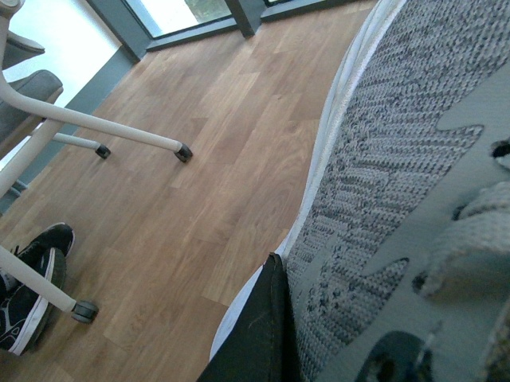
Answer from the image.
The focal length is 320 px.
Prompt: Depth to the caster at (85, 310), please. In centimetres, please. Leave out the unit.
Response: 76.8

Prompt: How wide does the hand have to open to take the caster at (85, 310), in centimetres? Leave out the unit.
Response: 5.6

